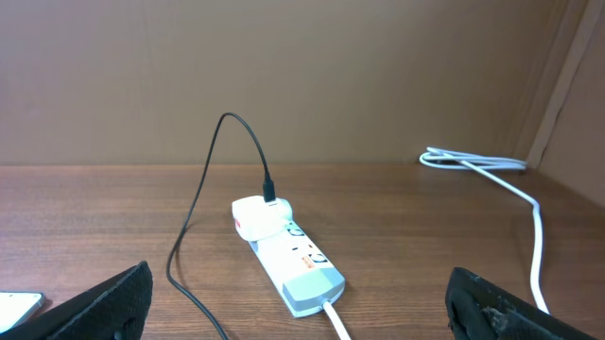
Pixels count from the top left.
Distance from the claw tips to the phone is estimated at thirty-seven centimetres.
